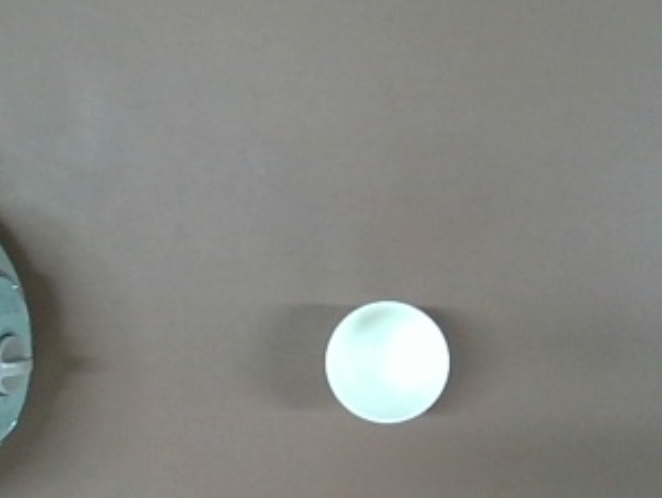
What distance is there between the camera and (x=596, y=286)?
618mm

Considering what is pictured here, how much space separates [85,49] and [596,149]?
1.217 feet

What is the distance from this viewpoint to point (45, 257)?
62.7 cm

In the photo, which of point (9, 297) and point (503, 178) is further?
point (503, 178)

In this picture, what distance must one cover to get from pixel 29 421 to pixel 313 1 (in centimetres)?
37.2

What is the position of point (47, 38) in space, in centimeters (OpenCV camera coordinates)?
(-20.7, -15.2, 62.5)

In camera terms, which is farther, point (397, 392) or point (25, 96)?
point (25, 96)

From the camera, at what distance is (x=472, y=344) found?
2.035 feet

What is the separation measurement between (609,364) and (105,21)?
438 millimetres

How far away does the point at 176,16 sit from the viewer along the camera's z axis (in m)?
0.623

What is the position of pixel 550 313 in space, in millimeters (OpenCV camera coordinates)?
(155, 47, 619)

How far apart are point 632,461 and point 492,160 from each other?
9.36 inches

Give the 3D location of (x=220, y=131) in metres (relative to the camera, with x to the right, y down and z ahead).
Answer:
(-0.080, -0.083, 0.623)

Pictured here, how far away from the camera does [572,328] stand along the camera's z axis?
619mm

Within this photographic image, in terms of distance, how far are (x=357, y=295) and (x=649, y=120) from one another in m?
0.236

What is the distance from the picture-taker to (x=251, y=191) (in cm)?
62.3

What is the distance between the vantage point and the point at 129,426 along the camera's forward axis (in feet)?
2.055

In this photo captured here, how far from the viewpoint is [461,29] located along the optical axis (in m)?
0.619

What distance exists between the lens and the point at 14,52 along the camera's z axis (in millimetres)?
626

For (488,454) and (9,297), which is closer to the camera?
(9,297)

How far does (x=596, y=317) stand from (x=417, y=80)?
21.0cm
